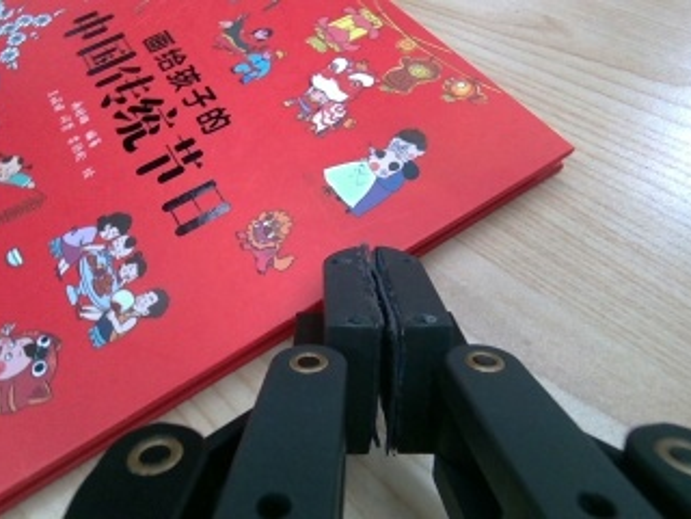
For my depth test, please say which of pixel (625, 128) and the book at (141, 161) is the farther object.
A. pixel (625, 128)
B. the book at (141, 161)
A
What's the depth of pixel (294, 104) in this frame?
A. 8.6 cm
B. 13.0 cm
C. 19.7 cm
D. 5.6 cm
B
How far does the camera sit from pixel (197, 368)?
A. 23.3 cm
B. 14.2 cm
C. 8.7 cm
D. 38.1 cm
C
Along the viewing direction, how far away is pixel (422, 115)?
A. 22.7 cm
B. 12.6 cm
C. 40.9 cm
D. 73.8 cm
B
